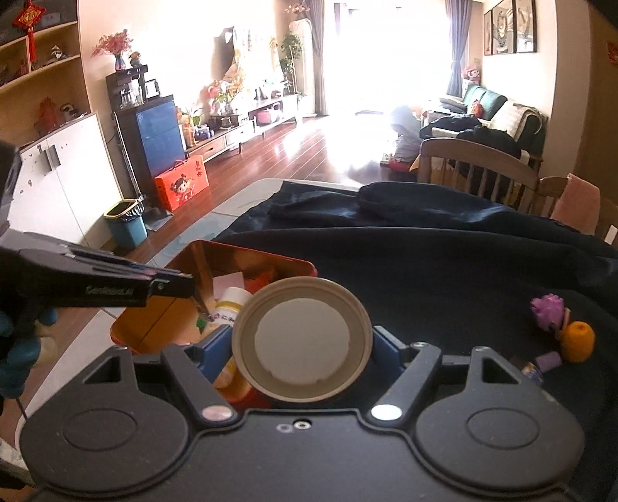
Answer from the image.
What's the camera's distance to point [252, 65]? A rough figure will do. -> It's roughly 2966 mm from the lens.
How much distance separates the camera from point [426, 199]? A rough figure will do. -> It's about 468 mm away.
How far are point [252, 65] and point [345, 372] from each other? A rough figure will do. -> Straight line: 3891 mm.
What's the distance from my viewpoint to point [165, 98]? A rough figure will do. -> Maybe 1810 mm.
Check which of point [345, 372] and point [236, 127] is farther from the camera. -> Point [236, 127] is further away.
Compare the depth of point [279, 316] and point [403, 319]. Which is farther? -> Point [403, 319], it's more distant.
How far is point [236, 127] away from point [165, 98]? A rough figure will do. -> Around 1116 mm, point to point.
